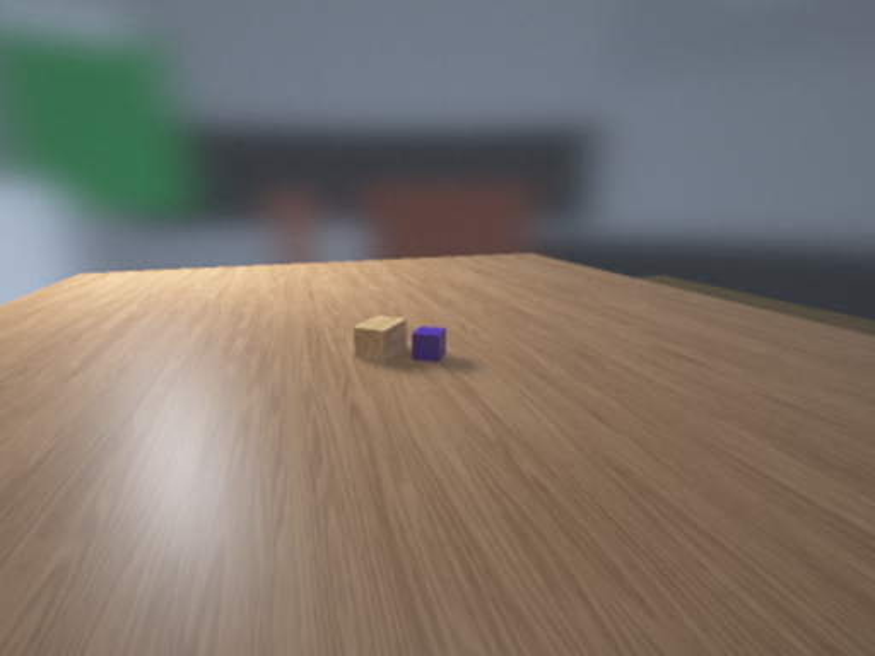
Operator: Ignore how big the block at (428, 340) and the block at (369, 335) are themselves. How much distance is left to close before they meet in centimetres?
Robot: Approx. 2.1 centimetres
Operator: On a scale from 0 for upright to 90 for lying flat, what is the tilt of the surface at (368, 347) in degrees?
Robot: Approx. 0°
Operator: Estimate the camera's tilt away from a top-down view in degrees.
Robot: Approx. 74°
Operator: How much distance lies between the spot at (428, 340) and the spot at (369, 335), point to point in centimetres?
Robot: Approx. 6.3 centimetres
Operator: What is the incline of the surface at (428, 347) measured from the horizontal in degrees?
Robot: Approx. 90°
